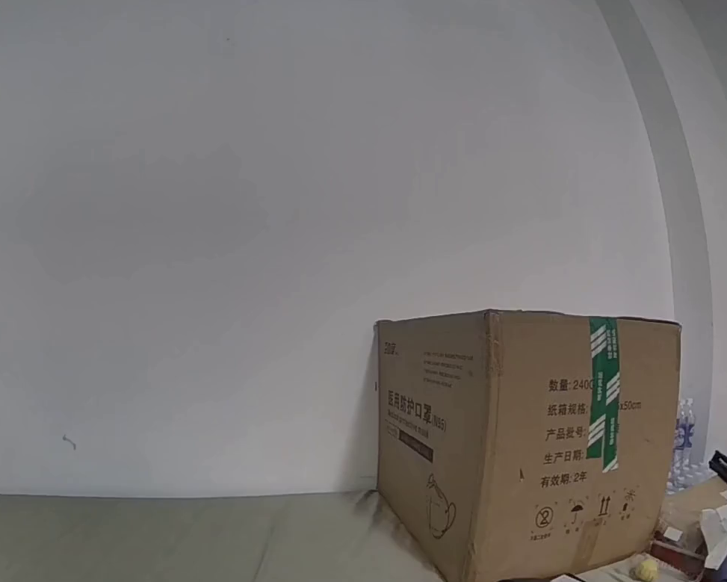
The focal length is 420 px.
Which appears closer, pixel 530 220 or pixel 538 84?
pixel 530 220

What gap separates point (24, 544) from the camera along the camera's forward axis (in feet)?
1.93

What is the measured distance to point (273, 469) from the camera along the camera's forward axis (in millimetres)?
1117

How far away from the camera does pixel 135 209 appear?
3.616ft

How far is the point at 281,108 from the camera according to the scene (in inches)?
49.78

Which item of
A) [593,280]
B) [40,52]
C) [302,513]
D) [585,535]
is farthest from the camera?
[593,280]

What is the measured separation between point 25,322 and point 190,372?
53.7 cm

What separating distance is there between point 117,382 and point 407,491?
0.84 metres

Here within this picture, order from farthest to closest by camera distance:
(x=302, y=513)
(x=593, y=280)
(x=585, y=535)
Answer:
1. (x=593, y=280)
2. (x=302, y=513)
3. (x=585, y=535)

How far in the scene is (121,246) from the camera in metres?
1.08

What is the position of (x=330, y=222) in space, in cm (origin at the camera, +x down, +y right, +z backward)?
(-20.2, -9.0, -125.6)

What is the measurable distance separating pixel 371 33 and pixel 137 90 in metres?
0.82

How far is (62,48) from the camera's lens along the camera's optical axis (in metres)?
1.10

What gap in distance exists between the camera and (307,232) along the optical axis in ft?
4.04

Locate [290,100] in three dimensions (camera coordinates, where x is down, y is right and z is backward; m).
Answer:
(-0.609, -0.193, -1.276)

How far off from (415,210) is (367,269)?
0.25 m

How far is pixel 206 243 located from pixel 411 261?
23.78 inches

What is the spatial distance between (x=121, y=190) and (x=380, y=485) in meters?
1.16

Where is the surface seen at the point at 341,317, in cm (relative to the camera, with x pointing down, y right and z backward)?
(7.7, -6.4, -122.8)

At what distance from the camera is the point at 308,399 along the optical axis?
1172 millimetres

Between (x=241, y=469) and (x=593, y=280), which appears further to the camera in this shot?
(x=593, y=280)

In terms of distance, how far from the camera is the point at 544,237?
1.47m
